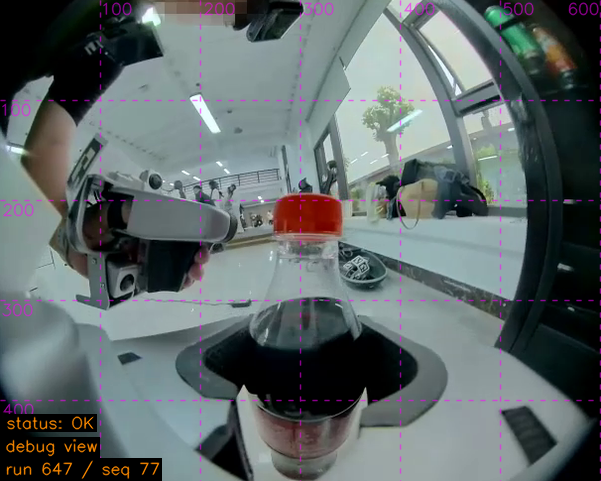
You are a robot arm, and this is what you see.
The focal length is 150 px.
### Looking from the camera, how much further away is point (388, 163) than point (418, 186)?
54.0 centimetres

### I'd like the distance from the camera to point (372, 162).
139.0 centimetres

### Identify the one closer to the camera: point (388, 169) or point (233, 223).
Point (233, 223)

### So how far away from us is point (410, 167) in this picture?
69.2 centimetres

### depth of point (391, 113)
94.5 centimetres

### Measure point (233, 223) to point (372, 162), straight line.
171.4 centimetres

